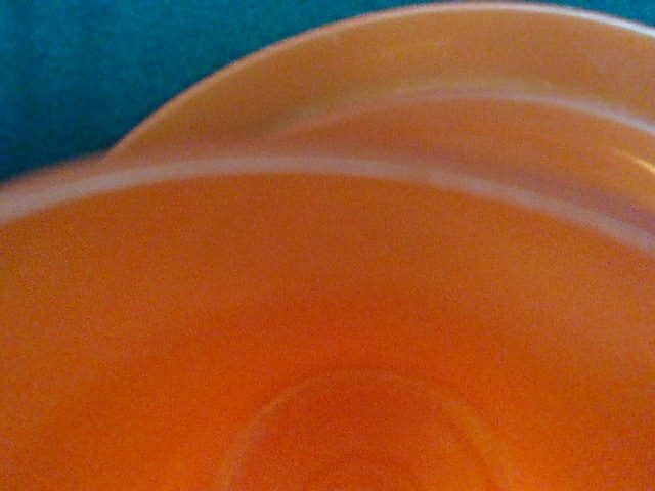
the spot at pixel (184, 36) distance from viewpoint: 13.0 cm
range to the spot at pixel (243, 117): 10.9 cm
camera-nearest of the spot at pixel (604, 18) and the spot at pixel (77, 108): the spot at pixel (604, 18)
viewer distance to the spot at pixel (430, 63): 11.2 cm
